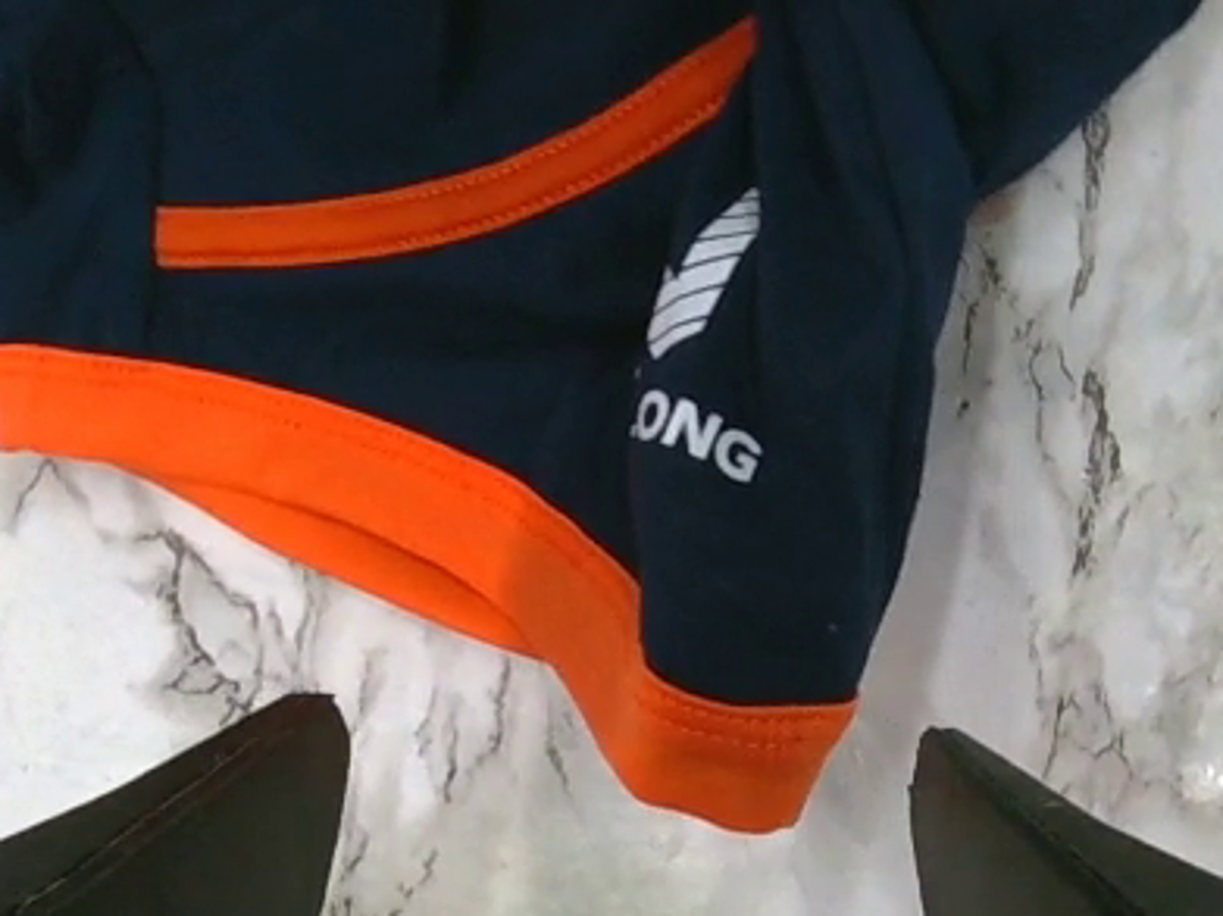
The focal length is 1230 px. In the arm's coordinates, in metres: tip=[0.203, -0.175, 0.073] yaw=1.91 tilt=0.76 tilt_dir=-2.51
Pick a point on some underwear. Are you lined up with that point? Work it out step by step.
Underwear: pixel (467, 211)
Spot straight below the gripper: (632, 734)
Error right in the image ≈ -0.034 m
Error up in the image ≈ 0.073 m
Image right, in the arm's axes = (cos(yaw), sin(yaw)) = (cos(1.91), sin(1.91)) = (-0.333, 0.943)
Image up, in the arm's axes = (-sin(yaw), cos(yaw)) = (-0.943, -0.333)
Move = error right * image right + error up * image up = -0.034 * (-0.333, 0.943) + 0.073 * (-0.943, -0.333) = (-0.058, -0.056) m
Goal = tip + move = (0.203, -0.175) + (-0.058, -0.056) = (0.145, -0.231) m
Distance to move = sqrt((-0.058)^2 + (-0.056)^2) = 0.081 m
Lined up (within 0.02 m)? 0.081 >= 0.02, so no
